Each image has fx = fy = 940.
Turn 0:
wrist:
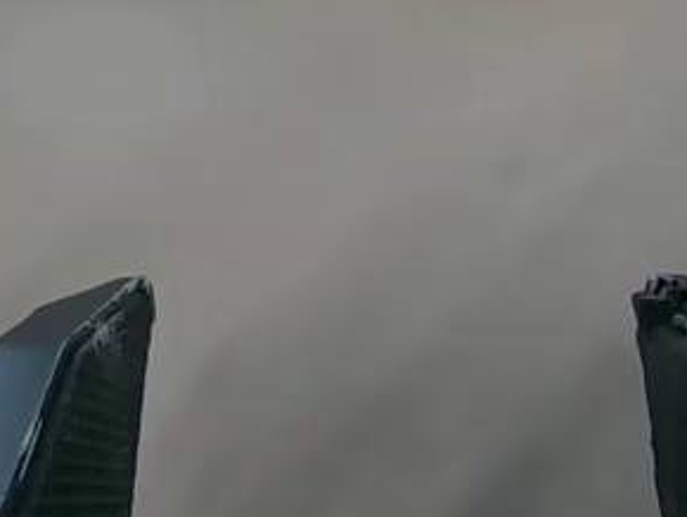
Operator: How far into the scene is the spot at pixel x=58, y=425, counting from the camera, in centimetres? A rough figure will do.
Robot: 7
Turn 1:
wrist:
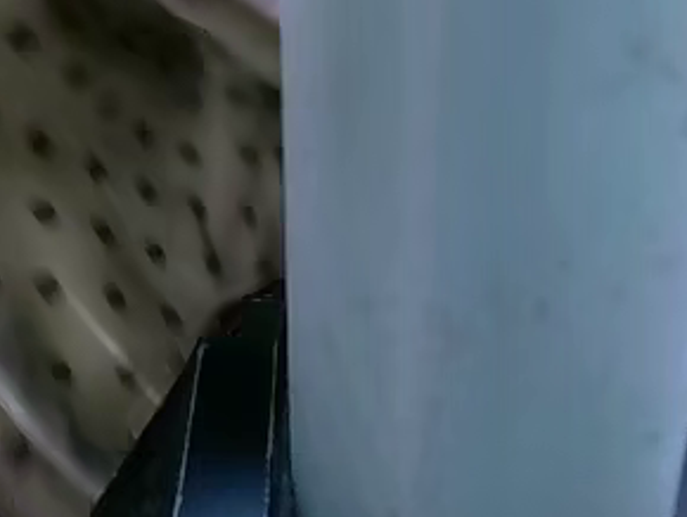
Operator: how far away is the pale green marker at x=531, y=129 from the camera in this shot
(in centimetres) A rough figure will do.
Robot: 5
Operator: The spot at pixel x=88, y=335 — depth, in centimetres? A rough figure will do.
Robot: 10
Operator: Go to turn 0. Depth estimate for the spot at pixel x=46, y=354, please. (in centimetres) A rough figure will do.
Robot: 7
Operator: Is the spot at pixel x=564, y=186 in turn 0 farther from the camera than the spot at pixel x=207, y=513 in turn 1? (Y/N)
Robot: Y
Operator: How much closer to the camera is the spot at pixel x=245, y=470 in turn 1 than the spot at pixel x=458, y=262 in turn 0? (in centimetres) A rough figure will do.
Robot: 7
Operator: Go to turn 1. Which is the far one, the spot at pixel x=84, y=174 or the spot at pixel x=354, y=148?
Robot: spot at pixel x=84, y=174
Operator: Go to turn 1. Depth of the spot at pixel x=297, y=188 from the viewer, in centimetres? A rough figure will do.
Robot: 6
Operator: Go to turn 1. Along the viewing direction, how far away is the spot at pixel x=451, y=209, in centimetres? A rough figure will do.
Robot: 5
